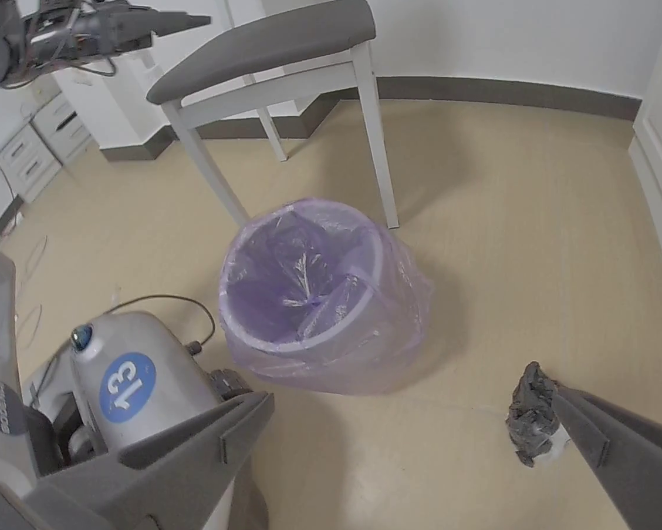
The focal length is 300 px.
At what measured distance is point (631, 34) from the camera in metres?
0.457

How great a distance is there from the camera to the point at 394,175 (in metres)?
0.800

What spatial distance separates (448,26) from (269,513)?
4.285 feet

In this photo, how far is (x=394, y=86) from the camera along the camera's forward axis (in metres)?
1.010

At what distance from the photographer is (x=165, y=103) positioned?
45.2 cm

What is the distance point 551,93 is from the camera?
752 mm

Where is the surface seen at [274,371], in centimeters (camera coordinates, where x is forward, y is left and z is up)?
(37.1, 7.2, -12.9)

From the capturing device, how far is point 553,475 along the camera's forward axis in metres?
0.333

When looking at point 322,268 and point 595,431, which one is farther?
point 322,268

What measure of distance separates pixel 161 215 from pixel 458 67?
1.147 metres

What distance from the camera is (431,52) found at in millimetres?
852

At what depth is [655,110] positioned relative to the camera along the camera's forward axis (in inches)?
16.08

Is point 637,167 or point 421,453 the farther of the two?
point 637,167

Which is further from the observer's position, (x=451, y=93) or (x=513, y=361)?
(x=451, y=93)

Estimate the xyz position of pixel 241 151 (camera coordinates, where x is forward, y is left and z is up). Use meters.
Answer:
(1.112, 0.348, 0.413)

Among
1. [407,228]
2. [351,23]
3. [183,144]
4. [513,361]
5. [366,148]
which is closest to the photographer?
[351,23]

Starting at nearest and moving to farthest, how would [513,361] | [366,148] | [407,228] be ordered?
1. [513,361]
2. [407,228]
3. [366,148]

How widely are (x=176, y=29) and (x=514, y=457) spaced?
0.755 m

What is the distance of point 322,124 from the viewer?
3.498 ft

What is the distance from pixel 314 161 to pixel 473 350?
0.721 m

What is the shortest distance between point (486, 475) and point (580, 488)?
15.6 centimetres

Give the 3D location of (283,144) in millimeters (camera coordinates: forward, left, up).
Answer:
(1058, 183, 424)

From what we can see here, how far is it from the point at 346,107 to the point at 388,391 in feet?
3.337
